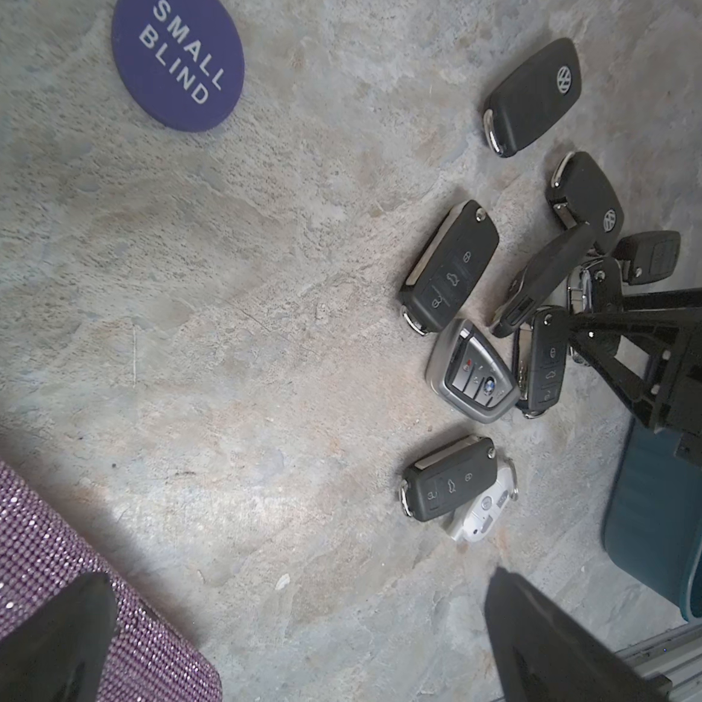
If the photo were a map with north at the top, would the silver key at pixel <470, 374> be north of the white fob at pixel <483, 504>?
yes
If the photo were rotated a quarter turn clockwise, would the silver key at pixel <470, 374> end up nearer the top or bottom?
bottom
